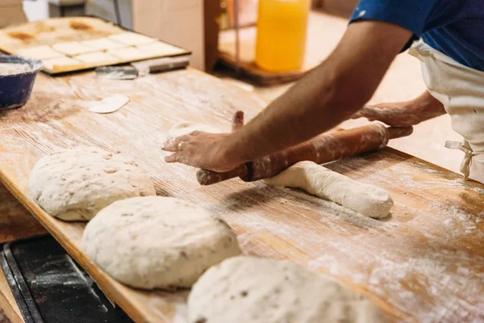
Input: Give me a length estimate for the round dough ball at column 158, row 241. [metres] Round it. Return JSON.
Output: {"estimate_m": 0.23}
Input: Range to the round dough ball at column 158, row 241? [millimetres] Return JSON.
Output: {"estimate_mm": 1186}
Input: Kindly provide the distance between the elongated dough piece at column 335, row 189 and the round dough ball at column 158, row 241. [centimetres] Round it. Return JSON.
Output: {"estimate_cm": 35}
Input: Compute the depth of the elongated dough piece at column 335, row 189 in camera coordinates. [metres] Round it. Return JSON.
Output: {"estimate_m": 1.38}
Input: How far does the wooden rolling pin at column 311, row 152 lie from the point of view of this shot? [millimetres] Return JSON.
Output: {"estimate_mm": 1482}
